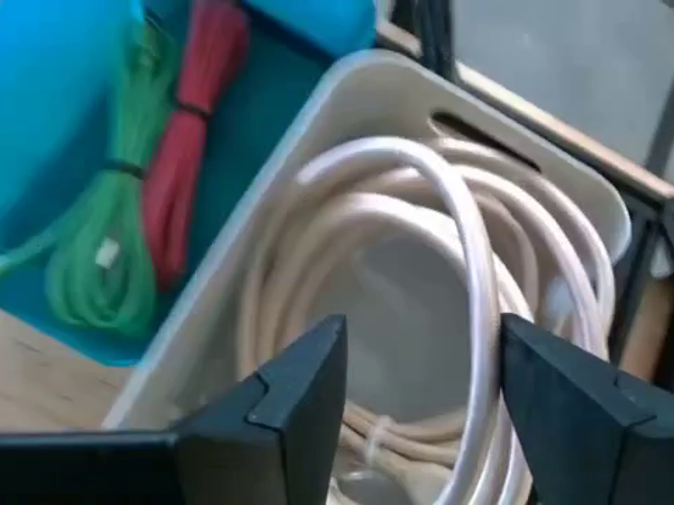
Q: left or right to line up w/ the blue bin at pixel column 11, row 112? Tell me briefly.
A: Going by the photo, left.
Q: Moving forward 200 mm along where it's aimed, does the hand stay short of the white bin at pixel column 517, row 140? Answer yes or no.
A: no
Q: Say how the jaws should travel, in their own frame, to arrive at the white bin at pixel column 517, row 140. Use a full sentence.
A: Move the gripper 44 mm right, 33 mm up and 98 mm forward.
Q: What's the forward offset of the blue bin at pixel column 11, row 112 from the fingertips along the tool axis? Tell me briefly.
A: 107 mm in the pointing direction.
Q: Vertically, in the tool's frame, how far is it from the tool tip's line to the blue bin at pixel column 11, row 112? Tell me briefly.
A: 45 mm up in the wrist view.
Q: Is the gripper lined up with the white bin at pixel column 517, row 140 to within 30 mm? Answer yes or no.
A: no
